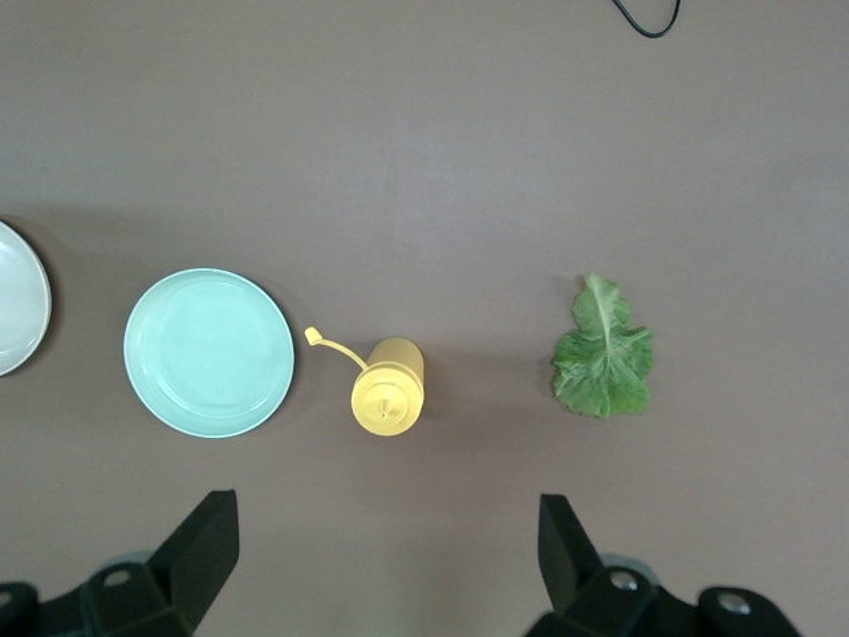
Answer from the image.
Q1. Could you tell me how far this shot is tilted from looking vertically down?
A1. about 7 deg

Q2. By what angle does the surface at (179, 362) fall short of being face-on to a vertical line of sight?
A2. about 3 deg

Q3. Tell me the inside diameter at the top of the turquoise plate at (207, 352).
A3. about 18.3 centimeters

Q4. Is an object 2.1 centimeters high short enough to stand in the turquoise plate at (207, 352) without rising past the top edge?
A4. no

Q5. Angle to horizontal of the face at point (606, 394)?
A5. about 6 deg

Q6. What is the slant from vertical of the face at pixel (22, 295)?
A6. about 83 deg

